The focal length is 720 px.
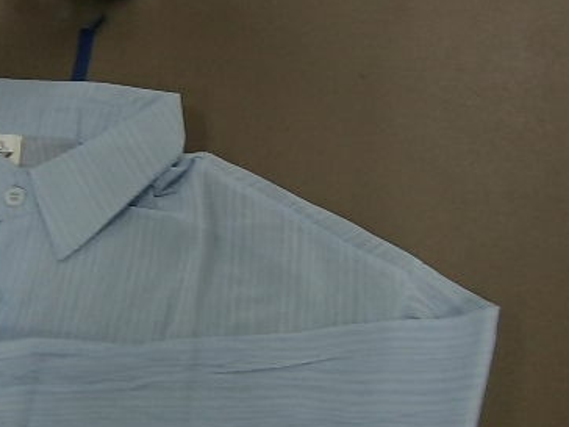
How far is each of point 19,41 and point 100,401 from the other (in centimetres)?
24.6

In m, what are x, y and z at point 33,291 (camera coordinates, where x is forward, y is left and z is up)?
(0.433, 0.152, -0.047)

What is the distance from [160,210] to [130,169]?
3.2cm

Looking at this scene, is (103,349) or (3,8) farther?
(3,8)

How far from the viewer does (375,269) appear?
42.4 centimetres

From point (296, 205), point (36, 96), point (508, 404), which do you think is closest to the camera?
point (508, 404)

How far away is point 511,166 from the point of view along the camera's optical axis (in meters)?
0.437

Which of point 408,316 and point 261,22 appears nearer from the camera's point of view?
point 408,316

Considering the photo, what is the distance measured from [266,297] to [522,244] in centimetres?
15.1

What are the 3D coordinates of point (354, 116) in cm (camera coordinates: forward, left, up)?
(45.2, -4.3, 6.1)

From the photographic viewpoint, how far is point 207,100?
0.461m

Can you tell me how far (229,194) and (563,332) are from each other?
20.6 cm

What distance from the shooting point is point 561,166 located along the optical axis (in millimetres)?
435

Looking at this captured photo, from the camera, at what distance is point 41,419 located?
0.409 m

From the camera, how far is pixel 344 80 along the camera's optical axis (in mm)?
459

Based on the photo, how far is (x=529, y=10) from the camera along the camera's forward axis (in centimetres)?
46.5

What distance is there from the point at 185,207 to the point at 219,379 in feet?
0.345

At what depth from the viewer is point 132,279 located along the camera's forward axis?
0.432 m

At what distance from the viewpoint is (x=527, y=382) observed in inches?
15.83

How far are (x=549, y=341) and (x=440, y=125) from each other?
0.459 ft

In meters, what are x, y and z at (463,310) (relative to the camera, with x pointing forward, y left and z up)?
(0.413, -0.101, -0.054)

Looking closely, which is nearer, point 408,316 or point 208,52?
point 408,316

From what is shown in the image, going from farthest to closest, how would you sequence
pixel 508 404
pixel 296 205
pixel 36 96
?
1. pixel 36 96
2. pixel 296 205
3. pixel 508 404
